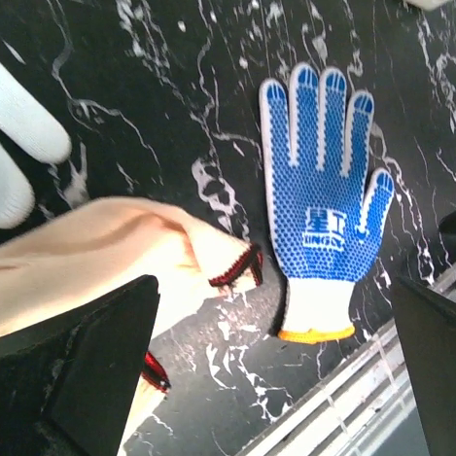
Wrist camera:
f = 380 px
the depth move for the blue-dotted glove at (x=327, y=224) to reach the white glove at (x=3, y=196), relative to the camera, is closer
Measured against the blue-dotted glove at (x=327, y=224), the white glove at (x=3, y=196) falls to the left in the image.
